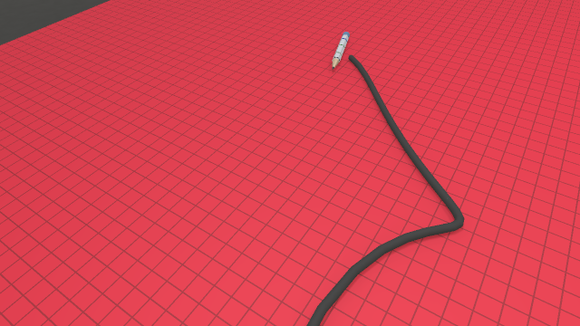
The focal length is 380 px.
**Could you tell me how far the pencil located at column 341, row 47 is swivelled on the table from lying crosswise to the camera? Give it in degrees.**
74

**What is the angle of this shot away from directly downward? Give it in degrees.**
46

